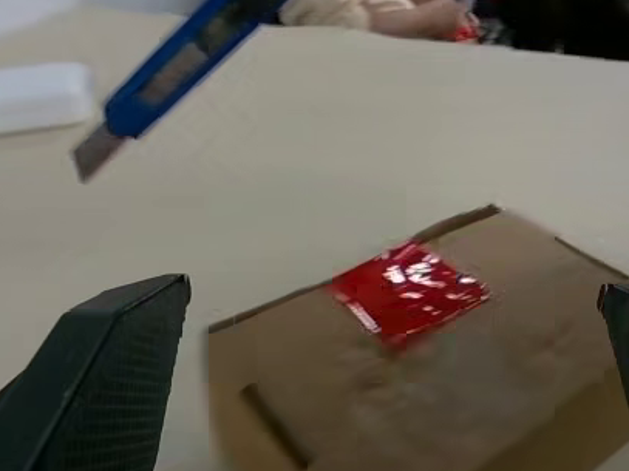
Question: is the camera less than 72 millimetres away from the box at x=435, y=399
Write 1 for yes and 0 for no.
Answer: 0

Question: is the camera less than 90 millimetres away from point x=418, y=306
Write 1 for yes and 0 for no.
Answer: 0

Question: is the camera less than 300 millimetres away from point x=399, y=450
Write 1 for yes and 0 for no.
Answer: 1

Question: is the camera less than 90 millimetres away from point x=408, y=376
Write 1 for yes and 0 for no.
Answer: 0

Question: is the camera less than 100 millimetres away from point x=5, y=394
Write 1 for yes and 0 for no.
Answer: 1

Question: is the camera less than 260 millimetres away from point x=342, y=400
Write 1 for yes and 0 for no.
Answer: 1

